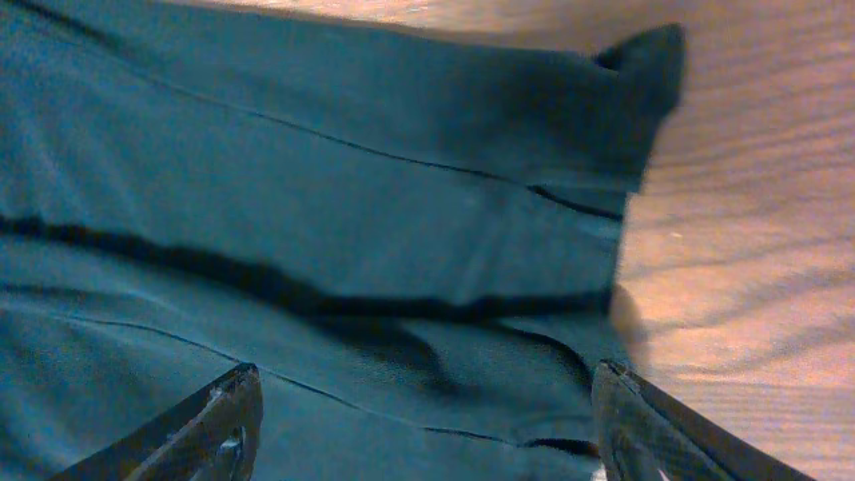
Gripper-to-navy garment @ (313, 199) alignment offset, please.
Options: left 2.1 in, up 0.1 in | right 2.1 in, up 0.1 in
left 2.1 in, up 0.1 in
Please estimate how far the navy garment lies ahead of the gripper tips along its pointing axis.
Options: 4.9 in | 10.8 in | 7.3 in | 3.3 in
4.9 in
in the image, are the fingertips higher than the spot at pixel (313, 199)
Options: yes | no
no
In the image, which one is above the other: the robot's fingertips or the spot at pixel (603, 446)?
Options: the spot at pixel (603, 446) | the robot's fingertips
the robot's fingertips
